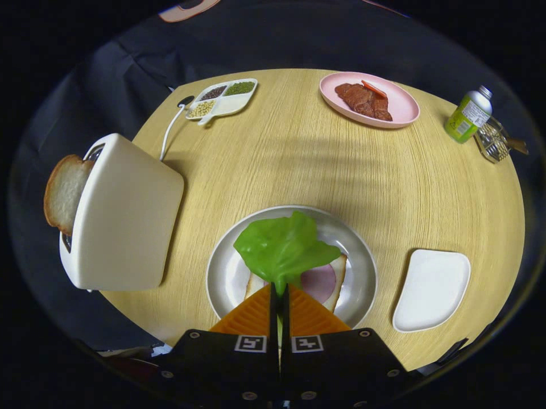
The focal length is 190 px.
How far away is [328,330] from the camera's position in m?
0.07

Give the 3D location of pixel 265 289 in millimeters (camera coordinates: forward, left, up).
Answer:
(126, 6, -73)

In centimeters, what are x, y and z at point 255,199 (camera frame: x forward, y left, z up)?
(27.0, 2.6, 0.9)

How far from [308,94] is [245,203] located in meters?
0.31

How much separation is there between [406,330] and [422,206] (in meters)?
0.21

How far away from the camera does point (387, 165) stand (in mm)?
247

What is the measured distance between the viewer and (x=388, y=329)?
0.535 feet

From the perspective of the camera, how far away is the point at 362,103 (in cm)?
26.2

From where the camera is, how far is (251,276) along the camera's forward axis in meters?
0.22

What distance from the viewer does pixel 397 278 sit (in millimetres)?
190

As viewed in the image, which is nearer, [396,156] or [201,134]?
[396,156]

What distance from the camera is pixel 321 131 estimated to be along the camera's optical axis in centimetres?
29.3

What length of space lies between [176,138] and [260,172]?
25.5cm

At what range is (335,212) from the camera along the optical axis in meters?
0.24

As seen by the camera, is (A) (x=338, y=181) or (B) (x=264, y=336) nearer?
(B) (x=264, y=336)

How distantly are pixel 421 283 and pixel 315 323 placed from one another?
211mm

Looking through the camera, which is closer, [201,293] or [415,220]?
[415,220]
